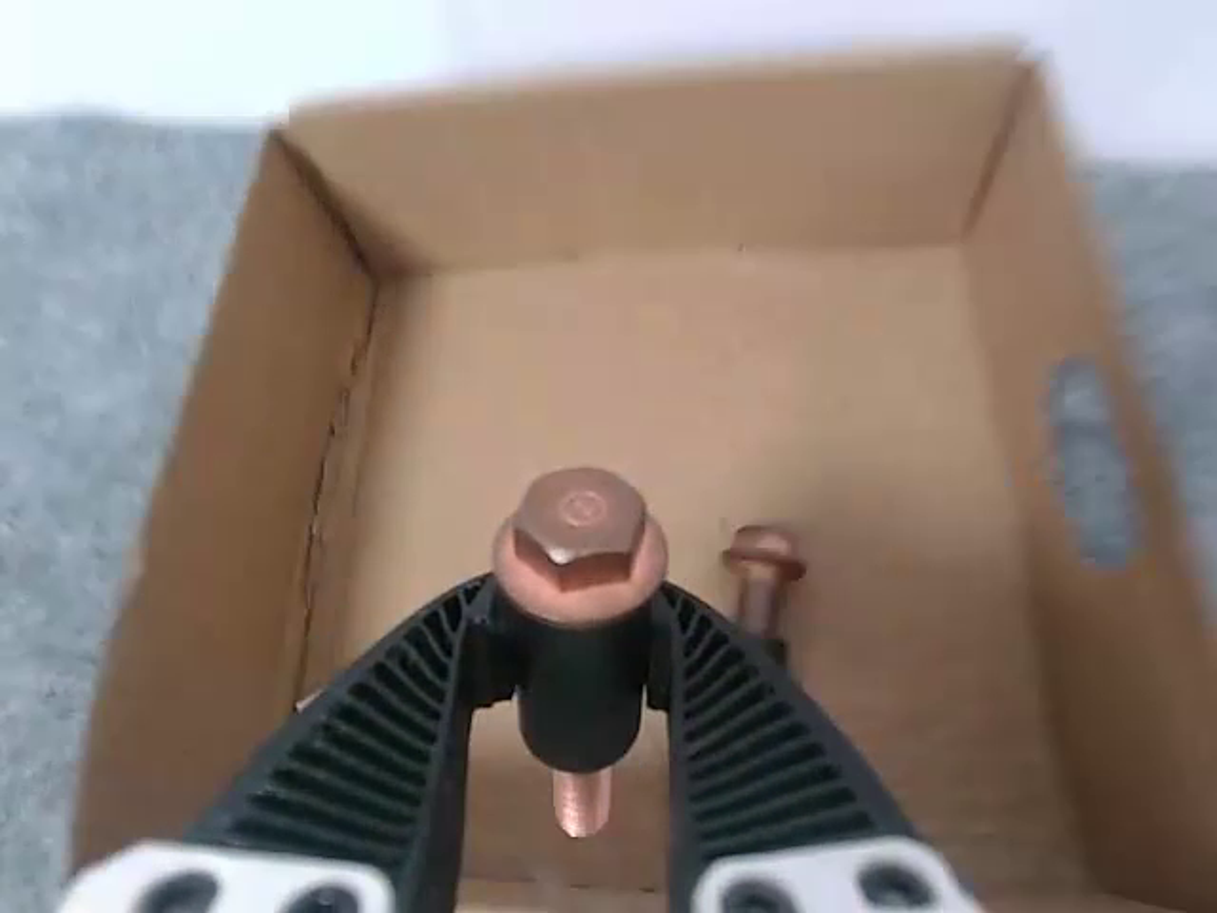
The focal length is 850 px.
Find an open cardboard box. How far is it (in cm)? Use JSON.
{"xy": [666, 155], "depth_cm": 23.1}
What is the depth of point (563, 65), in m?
0.282
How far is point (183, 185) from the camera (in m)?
0.323
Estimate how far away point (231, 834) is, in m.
0.077
